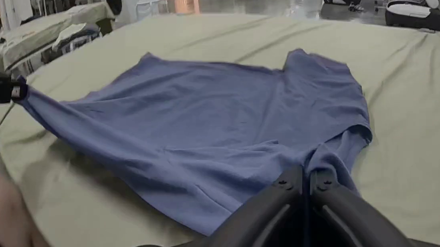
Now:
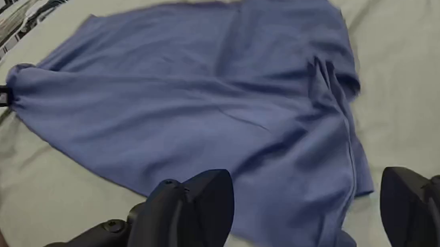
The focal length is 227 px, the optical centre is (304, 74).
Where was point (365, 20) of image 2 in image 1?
[379, 98]
